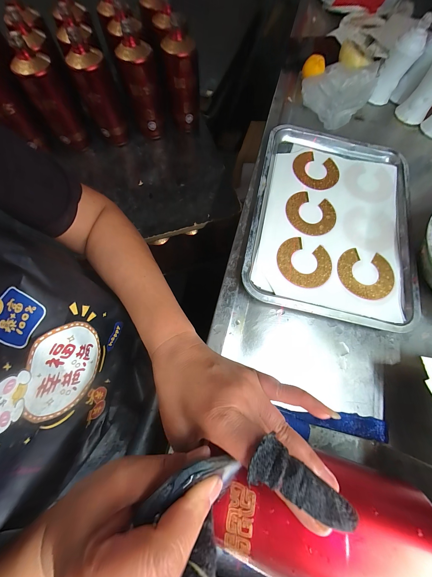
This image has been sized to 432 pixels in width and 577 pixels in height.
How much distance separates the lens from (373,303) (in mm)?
315

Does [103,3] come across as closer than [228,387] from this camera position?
No

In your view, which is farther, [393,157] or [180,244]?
[180,244]

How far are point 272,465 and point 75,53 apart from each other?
749 mm

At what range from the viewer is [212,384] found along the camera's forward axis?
0.549 feet

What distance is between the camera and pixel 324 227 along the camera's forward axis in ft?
1.166

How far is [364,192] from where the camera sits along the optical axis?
38.1cm

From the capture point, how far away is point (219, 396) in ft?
0.522

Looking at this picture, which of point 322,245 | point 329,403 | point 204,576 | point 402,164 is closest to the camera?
point 204,576

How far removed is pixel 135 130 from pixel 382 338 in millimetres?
756

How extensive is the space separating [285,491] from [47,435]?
0.201 m

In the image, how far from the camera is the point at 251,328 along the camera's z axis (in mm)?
300

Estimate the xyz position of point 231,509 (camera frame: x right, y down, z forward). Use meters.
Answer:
(0.011, 0.156, 0.152)

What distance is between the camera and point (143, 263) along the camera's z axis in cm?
25.1

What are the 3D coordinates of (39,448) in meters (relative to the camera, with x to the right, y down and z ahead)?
(-0.150, 0.136, 0.183)

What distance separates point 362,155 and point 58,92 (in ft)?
2.220

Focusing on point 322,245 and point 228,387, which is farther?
point 322,245

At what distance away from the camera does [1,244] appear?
15.7 cm

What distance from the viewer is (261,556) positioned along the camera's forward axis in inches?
5.74

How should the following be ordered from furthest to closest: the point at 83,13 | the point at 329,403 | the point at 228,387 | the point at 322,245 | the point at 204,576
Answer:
the point at 83,13 > the point at 322,245 > the point at 329,403 > the point at 228,387 > the point at 204,576

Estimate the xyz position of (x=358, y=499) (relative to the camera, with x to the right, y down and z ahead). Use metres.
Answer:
(0.106, 0.156, 0.159)

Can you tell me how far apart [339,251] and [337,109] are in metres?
0.313

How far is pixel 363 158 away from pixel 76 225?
0.500 metres
